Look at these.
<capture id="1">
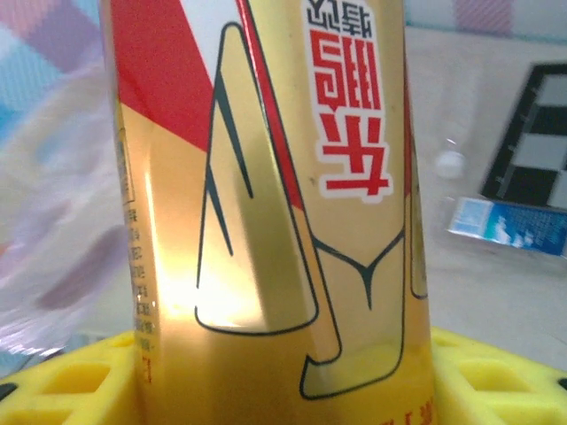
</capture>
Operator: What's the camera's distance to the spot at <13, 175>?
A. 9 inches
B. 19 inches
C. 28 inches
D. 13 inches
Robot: B. 19 inches
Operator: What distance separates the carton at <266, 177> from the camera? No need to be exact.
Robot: 2 inches.
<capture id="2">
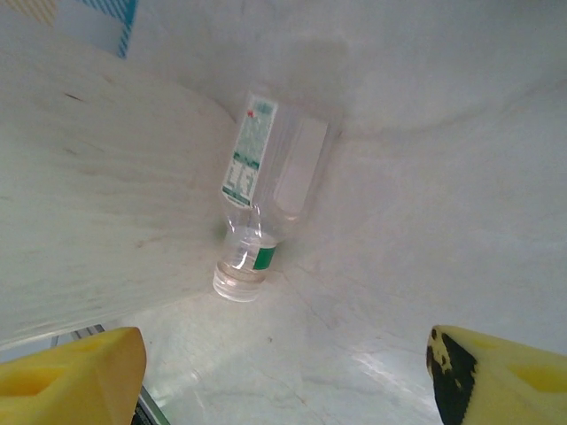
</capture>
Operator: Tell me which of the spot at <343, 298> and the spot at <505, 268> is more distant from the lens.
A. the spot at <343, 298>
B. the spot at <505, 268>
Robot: A. the spot at <343, 298>
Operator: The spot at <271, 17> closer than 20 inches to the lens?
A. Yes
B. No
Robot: A. Yes
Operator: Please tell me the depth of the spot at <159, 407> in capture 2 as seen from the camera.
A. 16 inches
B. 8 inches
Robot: A. 16 inches
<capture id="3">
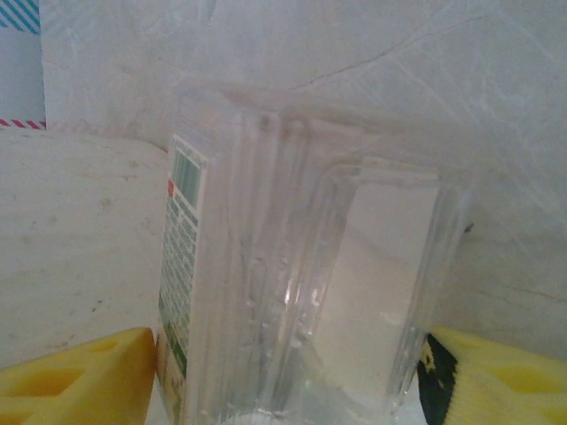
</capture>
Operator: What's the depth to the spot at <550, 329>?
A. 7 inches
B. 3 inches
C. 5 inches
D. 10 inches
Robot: B. 3 inches
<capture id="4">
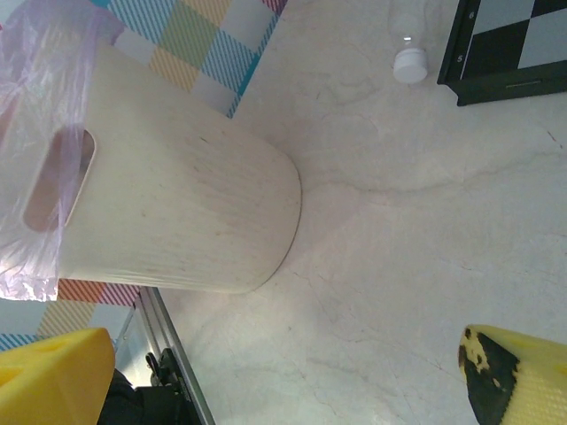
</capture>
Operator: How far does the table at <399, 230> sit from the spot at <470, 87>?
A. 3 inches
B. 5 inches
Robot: B. 5 inches
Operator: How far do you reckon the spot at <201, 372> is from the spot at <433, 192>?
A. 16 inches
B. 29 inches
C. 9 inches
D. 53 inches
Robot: A. 16 inches
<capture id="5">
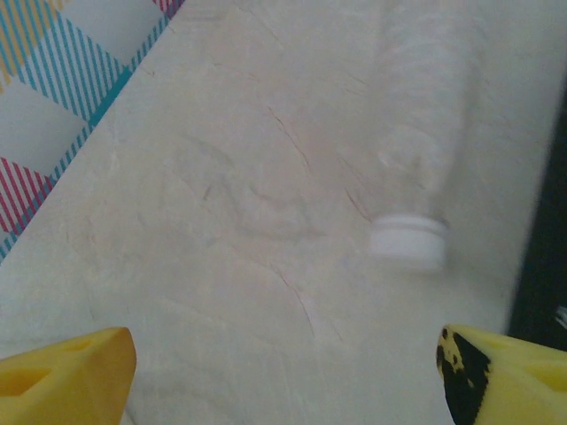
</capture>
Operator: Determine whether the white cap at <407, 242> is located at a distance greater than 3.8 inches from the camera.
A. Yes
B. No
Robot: A. Yes
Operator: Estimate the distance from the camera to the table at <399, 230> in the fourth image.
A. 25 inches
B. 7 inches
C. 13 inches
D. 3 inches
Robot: C. 13 inches
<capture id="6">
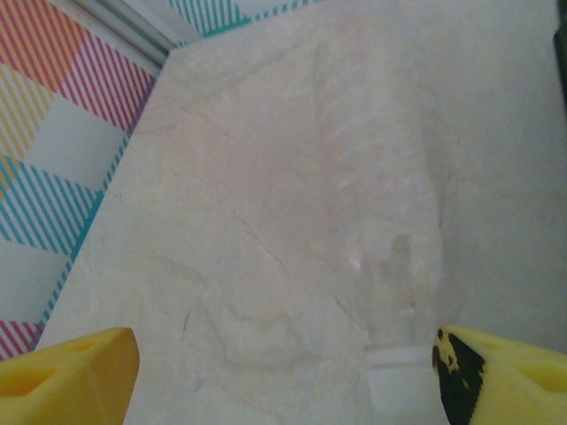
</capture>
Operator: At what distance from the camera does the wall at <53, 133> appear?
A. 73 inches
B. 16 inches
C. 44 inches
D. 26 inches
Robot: B. 16 inches
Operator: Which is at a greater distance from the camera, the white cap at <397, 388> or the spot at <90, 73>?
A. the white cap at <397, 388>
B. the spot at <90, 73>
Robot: B. the spot at <90, 73>
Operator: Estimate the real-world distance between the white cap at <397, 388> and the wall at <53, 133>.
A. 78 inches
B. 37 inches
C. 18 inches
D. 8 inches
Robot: C. 18 inches
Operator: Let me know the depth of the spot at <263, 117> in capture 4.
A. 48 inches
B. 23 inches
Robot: B. 23 inches
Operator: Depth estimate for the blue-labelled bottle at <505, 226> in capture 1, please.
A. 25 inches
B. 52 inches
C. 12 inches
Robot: C. 12 inches
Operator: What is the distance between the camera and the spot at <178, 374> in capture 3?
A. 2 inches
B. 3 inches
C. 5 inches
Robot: B. 3 inches
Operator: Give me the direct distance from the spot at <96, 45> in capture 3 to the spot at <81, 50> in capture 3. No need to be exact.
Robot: 1 inch.
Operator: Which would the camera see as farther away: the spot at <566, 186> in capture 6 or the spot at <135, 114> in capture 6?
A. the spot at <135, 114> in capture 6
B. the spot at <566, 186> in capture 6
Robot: A. the spot at <135, 114> in capture 6
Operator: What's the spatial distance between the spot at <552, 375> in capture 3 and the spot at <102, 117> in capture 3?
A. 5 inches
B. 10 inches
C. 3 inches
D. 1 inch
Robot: B. 10 inches
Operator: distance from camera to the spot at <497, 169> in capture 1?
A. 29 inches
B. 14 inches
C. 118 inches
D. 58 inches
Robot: B. 14 inches
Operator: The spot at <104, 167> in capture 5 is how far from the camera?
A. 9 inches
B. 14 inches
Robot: B. 14 inches
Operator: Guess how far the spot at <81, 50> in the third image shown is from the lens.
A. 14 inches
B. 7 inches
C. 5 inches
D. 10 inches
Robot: D. 10 inches
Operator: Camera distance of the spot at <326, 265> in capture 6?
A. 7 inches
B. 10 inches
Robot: A. 7 inches
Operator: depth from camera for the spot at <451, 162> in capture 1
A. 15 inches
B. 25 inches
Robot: A. 15 inches
